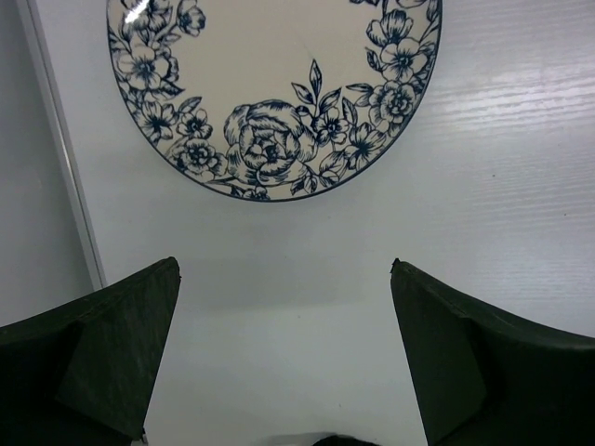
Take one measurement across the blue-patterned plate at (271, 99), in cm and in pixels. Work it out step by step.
True size ≈ 20.0 cm
Opposite edges: (125, 100), (419, 100)
Apparent size = 419 − 125 = 294 px
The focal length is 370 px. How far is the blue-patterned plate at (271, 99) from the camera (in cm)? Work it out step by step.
Depth = focal length × true size ÷ apparent size = 370 × 20.0 ÷ 294 = 25.2 cm
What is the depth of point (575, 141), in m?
0.236
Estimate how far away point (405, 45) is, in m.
0.228
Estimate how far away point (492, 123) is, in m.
0.242
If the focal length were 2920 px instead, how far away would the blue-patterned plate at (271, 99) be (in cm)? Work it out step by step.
Depth = focal length × true size ÷ apparent size = 2920 × 20.0 ÷ 294 = 198.6 cm
